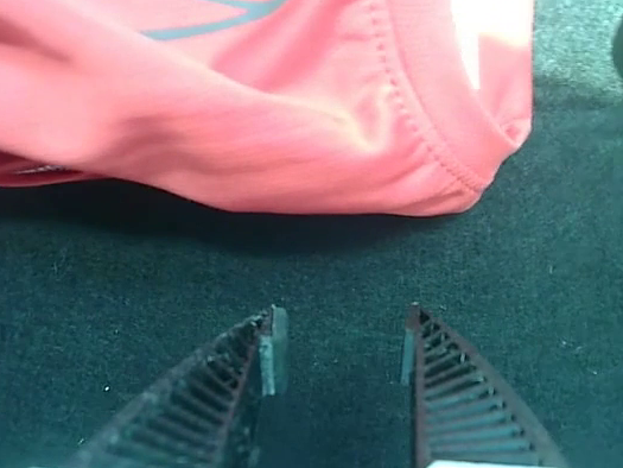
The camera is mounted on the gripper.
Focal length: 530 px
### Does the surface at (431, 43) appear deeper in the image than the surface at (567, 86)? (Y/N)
N

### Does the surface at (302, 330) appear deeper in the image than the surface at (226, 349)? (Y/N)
Y

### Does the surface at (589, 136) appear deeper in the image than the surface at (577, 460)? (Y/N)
N

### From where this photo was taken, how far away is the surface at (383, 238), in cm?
roughly 17.6 cm

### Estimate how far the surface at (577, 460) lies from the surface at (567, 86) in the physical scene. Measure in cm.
roughly 13.4 cm

